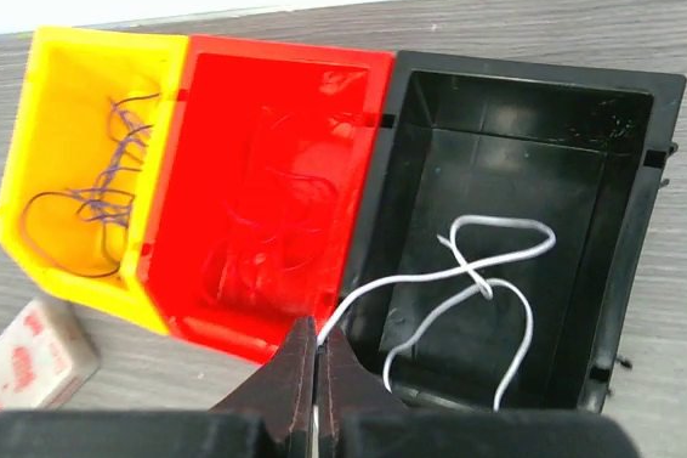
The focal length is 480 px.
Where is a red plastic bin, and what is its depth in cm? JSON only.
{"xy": [277, 122], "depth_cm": 32.8}
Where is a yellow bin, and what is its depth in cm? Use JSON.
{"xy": [79, 255], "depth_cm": 35.9}
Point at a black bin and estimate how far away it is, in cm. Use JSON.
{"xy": [565, 148], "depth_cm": 26.7}
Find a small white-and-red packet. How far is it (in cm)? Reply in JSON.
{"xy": [41, 356], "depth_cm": 35.9}
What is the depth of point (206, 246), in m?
0.313
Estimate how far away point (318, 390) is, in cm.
9.5
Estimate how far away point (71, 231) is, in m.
0.351
